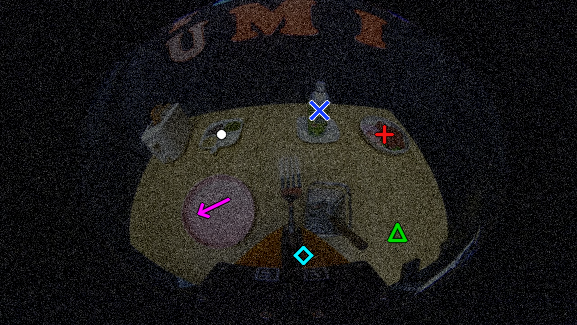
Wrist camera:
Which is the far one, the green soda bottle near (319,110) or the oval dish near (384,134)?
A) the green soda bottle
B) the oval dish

B

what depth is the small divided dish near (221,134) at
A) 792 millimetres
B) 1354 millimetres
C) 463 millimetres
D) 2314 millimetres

C

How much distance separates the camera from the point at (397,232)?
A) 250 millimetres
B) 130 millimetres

A

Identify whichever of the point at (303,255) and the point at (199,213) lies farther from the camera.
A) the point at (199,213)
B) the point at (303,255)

A

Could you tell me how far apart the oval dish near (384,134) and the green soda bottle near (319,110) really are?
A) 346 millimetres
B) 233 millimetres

B

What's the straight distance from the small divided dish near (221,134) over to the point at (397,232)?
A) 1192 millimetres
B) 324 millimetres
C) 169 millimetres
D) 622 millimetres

D

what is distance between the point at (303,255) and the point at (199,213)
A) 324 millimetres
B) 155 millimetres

A

